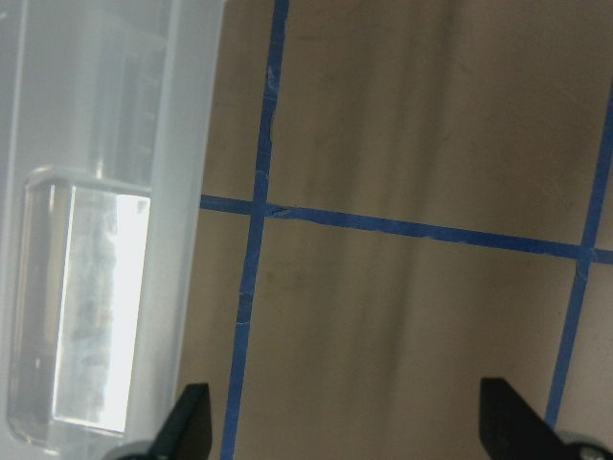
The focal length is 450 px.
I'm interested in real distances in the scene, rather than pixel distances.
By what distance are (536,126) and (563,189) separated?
0.05 m

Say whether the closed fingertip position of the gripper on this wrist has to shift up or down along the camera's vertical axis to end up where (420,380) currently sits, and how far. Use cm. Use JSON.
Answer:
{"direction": "down", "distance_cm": 5.4}

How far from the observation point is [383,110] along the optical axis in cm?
30.8

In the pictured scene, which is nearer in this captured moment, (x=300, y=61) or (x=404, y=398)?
(x=300, y=61)

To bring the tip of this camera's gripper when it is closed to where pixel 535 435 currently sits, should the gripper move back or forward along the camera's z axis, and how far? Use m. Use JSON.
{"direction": "back", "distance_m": 0.049}

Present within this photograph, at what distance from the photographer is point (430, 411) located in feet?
1.09

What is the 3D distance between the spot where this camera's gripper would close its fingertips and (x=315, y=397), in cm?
18.5

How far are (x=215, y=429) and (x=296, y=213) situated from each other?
0.572ft

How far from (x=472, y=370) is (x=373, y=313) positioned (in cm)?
8.6

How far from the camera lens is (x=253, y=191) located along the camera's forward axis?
314mm

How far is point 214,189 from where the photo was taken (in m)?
0.31

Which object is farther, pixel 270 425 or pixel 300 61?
pixel 270 425

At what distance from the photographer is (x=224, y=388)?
0.33m

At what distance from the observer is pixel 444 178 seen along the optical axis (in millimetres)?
314

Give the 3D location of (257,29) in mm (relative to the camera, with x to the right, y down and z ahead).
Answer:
(-35, -136, 301)

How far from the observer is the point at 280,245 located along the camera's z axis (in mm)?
319

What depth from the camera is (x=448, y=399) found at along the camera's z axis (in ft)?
1.09

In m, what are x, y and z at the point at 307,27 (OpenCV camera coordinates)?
(0.000, -0.137, 0.301)

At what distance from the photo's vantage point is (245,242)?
31.8cm

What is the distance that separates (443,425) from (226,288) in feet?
0.63

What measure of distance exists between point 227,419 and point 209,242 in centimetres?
13.4

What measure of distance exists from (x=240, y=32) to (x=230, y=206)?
4.67 inches

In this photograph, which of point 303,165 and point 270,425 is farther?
point 270,425

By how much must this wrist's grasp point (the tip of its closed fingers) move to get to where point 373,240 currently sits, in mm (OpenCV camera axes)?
(34, -50, 158)

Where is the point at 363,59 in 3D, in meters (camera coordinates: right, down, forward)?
(0.038, -0.116, 0.304)
